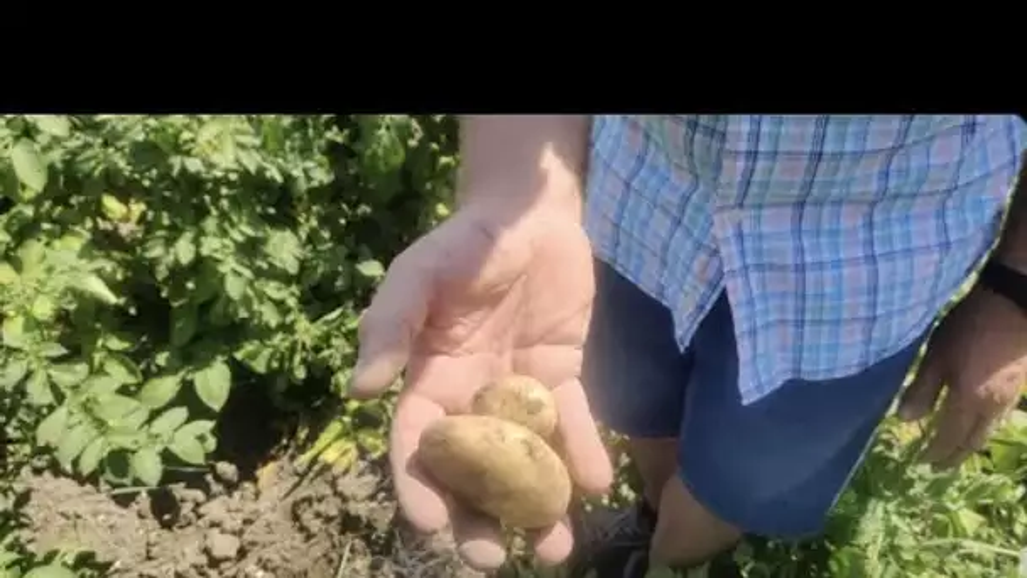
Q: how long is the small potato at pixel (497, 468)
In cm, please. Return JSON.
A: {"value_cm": 7.7}
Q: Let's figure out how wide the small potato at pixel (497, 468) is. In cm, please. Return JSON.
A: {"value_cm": 4.4}
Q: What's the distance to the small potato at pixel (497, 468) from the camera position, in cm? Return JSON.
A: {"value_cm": 92.2}
